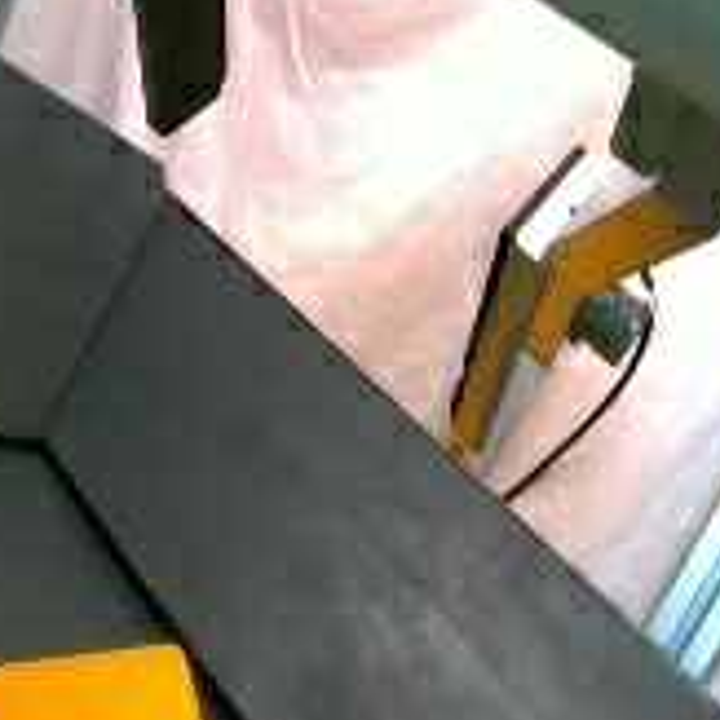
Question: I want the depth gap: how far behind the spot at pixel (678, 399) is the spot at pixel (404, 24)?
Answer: 15.0 centimetres

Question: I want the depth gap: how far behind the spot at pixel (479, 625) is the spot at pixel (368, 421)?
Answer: 7.3 centimetres

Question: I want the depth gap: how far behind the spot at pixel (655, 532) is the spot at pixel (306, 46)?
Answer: 19.3 centimetres

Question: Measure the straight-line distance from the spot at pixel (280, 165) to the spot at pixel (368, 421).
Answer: 28.5 centimetres

